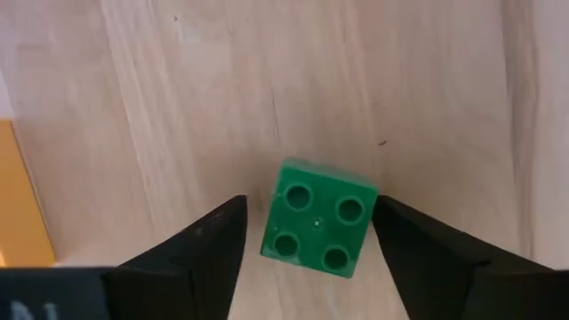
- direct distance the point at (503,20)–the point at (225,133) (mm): 116
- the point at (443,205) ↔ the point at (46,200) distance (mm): 179
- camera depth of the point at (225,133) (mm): 123
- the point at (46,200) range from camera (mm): 135
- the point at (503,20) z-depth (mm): 107
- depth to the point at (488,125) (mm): 113
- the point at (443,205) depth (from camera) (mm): 119
